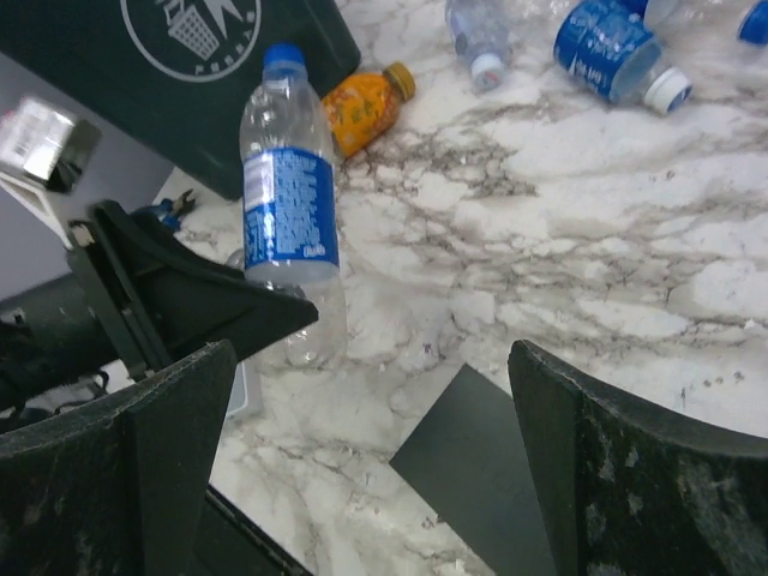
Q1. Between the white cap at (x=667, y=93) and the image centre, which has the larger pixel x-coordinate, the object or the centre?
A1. the object

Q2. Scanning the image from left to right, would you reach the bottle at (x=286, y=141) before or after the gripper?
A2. before

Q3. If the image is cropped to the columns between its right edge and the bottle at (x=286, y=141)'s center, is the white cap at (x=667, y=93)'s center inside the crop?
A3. yes

